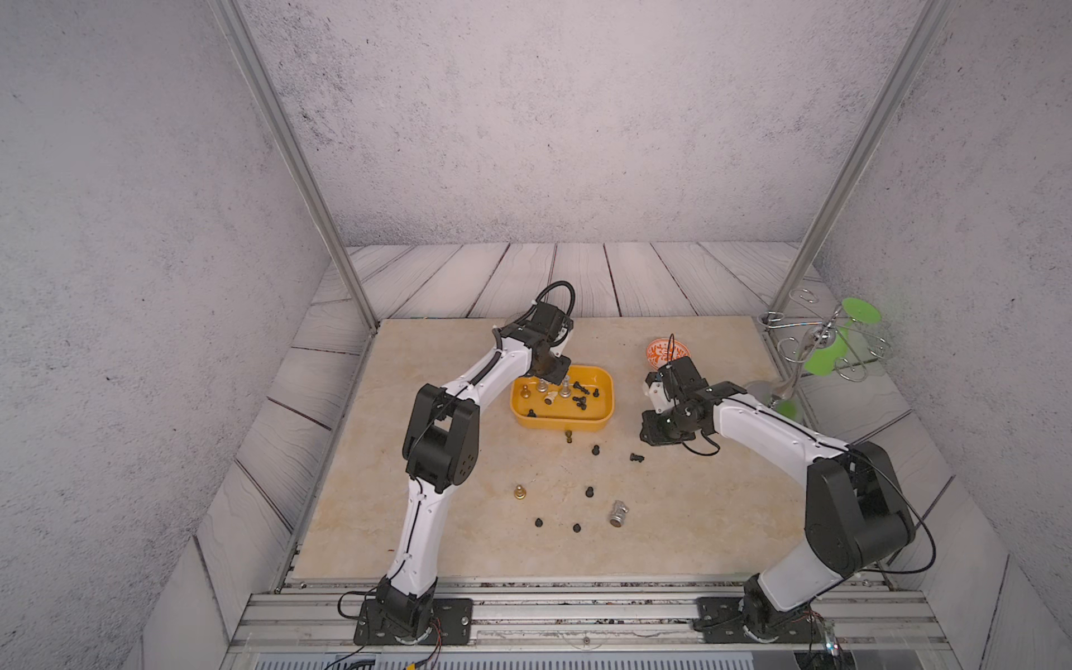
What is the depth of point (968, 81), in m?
0.676
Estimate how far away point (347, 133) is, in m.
0.873
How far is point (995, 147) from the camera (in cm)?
63.6
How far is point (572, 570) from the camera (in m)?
0.807
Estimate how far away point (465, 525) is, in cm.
86.7
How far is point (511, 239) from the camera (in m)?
1.075
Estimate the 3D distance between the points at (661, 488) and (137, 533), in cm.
86.7
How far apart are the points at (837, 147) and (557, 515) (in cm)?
97.7
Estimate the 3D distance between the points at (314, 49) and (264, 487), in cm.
81.9
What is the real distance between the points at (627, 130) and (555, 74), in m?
0.183
